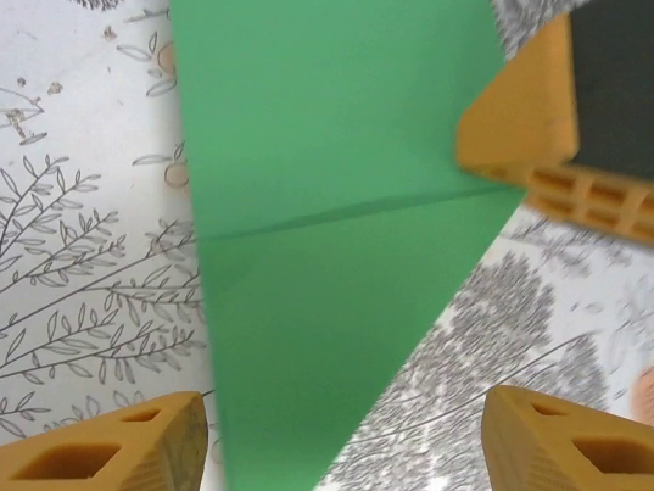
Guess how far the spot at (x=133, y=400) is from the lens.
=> about 0.142 metres
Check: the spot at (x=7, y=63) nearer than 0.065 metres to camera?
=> no
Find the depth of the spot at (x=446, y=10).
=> about 0.145 metres
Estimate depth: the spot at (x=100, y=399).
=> about 0.139 metres
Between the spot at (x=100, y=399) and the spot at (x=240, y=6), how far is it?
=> about 0.127 metres
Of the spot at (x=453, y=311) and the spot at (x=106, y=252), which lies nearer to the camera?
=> the spot at (x=106, y=252)
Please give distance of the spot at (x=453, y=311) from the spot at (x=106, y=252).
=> about 0.123 metres
